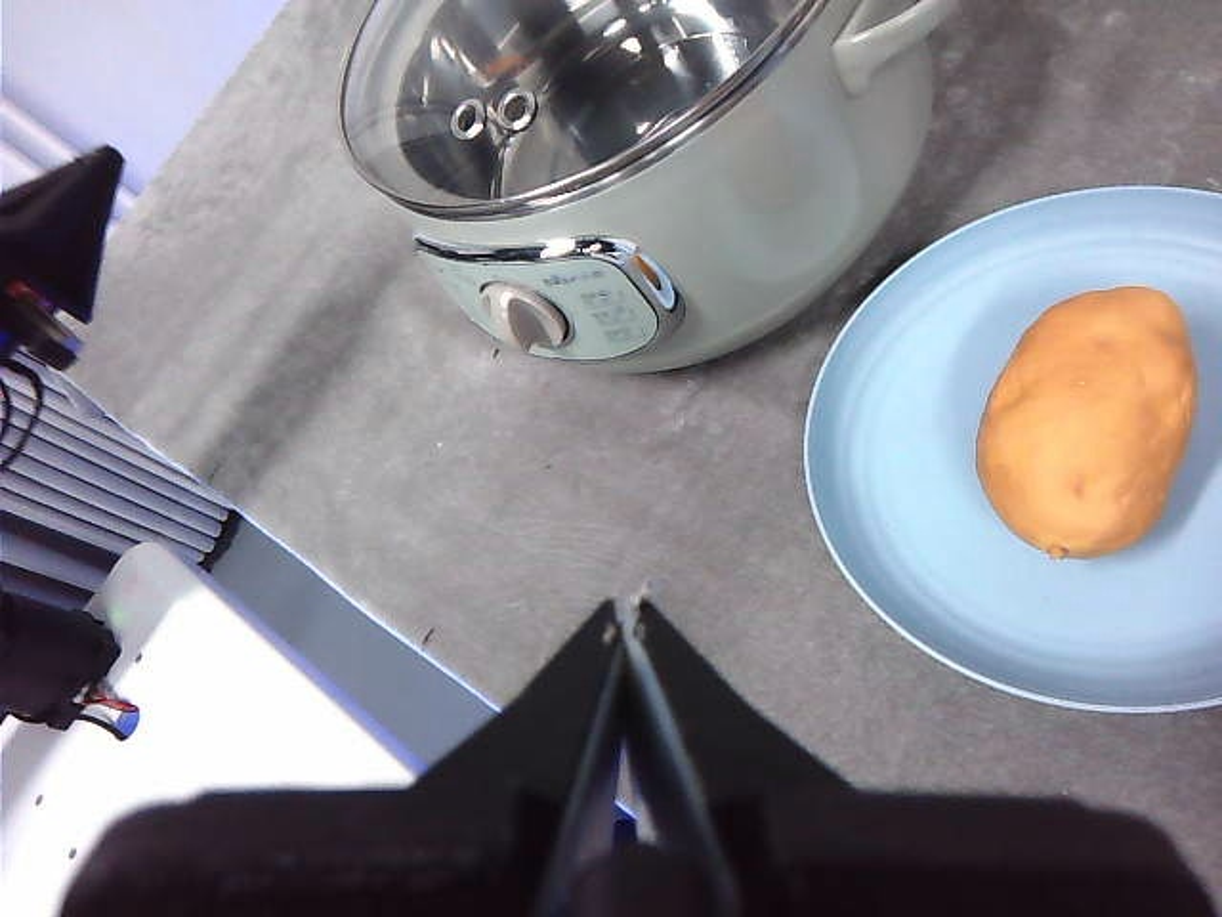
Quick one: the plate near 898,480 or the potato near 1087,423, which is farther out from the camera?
plate

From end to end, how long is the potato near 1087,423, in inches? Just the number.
4

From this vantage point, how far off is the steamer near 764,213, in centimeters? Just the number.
33

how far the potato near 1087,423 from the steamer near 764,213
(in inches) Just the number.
5

